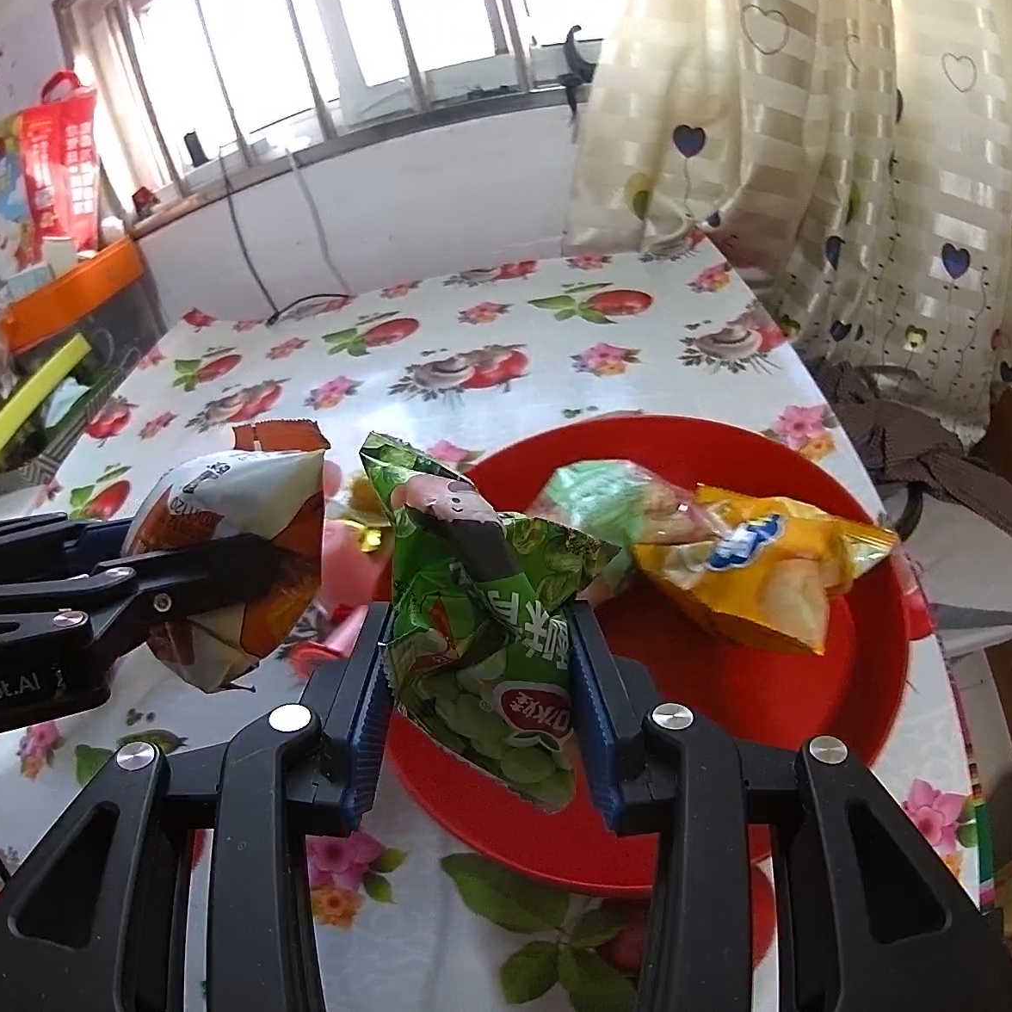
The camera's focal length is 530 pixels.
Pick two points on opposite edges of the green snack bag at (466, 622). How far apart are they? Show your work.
Physical size ≈ 5.0 cm
Edges: (417, 724), (520, 513)
Apparent size = √((520 − 417)² + (724 − 513)²) = 235 px
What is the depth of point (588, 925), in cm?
13.7
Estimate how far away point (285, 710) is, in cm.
7.9
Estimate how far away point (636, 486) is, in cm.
21.1
